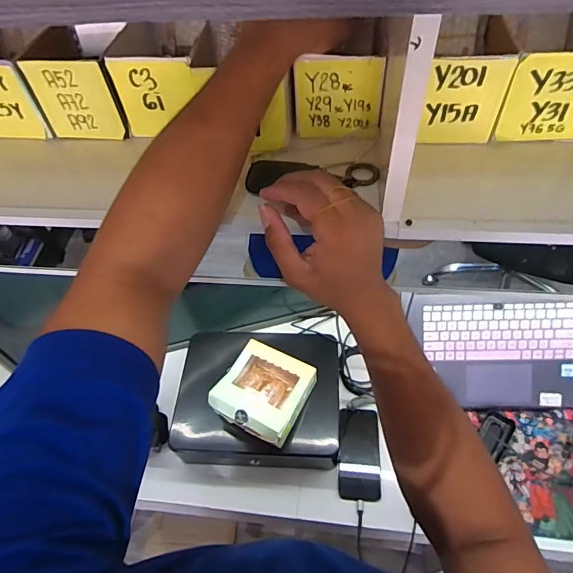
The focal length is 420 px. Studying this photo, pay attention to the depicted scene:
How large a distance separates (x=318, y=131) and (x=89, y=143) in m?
0.289

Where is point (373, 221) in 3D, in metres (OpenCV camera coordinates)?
(0.075, -0.056, 0.363)

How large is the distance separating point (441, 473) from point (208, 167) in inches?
12.80

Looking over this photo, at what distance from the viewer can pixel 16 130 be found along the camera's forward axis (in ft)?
1.690

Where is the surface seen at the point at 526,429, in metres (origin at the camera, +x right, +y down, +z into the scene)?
(0.440, 0.261, 0.768)

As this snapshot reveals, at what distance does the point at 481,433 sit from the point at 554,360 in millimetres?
194

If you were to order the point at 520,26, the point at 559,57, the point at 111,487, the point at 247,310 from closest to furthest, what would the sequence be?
the point at 111,487 < the point at 559,57 < the point at 520,26 < the point at 247,310

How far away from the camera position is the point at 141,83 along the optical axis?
454 millimetres

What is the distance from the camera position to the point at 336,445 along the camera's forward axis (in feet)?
2.266

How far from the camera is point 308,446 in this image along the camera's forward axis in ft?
2.291

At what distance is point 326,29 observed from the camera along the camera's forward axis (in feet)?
1.252

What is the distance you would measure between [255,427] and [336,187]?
0.444 metres

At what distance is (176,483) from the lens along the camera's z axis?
0.748m

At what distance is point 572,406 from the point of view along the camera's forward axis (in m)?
0.782

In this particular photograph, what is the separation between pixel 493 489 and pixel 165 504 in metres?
0.582

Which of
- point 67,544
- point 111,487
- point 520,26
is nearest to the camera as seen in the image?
point 67,544

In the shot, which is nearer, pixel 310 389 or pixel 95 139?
pixel 95 139

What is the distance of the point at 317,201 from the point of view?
343 millimetres

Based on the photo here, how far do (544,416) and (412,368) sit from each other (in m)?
0.570

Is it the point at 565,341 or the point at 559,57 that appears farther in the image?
the point at 565,341

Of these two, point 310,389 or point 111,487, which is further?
point 310,389

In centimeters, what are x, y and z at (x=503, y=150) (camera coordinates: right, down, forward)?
(23.9, -14.9, 46.2)

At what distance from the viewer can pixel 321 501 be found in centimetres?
71.3
